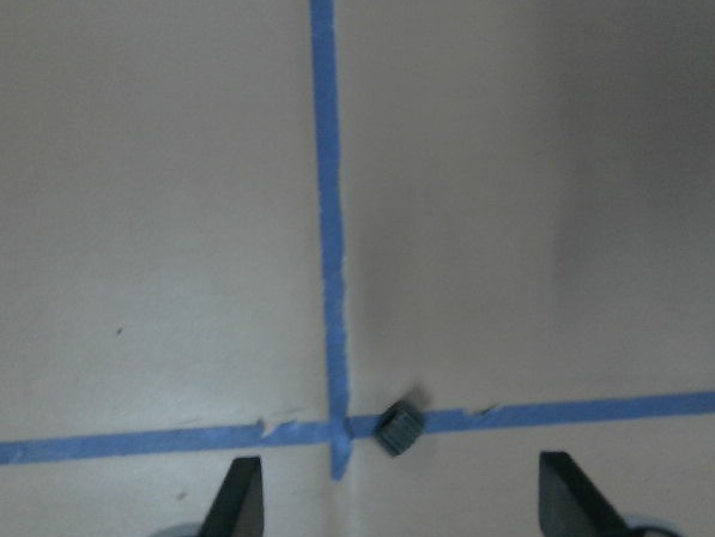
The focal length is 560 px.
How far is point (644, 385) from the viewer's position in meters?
0.24

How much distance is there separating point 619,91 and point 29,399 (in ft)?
0.93

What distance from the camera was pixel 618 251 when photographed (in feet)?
0.79

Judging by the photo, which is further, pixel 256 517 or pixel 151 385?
pixel 151 385

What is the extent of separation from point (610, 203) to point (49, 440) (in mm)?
263

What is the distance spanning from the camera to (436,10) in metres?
0.23

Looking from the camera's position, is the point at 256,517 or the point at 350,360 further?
the point at 350,360

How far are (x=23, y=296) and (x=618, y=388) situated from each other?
26.0 cm

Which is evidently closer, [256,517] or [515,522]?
[256,517]

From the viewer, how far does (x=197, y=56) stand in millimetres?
232

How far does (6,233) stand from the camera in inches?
9.22

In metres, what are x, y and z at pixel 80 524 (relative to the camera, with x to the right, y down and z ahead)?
(-0.121, 0.112, 0.242)

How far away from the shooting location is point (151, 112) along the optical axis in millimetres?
233

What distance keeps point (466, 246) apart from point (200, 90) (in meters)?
0.13

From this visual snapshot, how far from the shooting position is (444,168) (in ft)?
0.78

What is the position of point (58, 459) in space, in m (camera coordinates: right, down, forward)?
(-0.130, 0.083, 0.240)

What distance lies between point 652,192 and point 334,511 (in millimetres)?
196

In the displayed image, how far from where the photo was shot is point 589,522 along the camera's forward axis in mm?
114

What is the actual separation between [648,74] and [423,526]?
0.22 meters

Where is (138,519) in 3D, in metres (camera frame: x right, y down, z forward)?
(-0.096, 0.110, 0.243)

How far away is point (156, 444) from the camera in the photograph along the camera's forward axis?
241 millimetres
